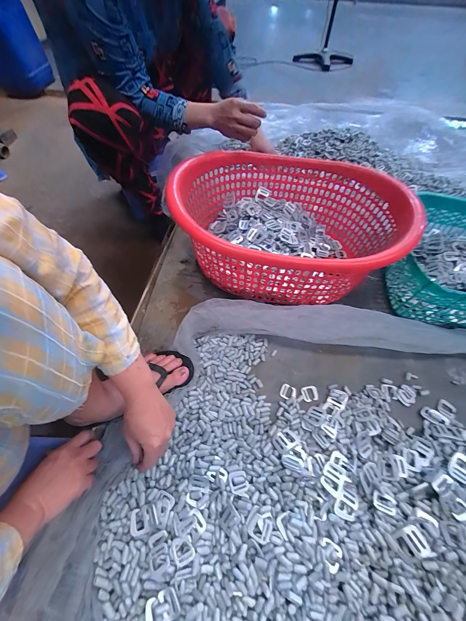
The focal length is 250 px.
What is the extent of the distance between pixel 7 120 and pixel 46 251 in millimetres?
1785

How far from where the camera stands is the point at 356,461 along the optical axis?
42.8cm

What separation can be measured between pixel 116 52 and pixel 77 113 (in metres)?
0.153

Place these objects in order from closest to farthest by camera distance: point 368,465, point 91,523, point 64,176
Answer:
point 91,523 < point 368,465 < point 64,176

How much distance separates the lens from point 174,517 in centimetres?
38.5

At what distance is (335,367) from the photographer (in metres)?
0.547

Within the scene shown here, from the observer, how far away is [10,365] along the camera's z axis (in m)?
0.186

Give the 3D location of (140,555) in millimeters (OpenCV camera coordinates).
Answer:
(-136, 361, 366)

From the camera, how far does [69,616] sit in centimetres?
31.6

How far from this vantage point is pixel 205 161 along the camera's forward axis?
2.020ft

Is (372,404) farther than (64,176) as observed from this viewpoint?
No

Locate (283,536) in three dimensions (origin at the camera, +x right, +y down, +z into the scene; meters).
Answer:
(0.073, 0.327, 0.360)

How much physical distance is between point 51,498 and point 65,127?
177.2 centimetres

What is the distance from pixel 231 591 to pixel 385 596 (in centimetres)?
20.9

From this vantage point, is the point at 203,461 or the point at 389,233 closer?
the point at 203,461

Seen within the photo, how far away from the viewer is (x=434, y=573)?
338mm

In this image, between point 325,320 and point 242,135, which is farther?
point 242,135

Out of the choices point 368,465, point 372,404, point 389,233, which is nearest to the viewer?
point 368,465

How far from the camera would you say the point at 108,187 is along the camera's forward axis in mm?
1125

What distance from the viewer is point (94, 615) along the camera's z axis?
0.338 metres

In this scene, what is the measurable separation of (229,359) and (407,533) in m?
0.381

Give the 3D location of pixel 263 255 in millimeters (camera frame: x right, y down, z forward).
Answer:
(55, -99, 447)

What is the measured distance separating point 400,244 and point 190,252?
0.507 metres
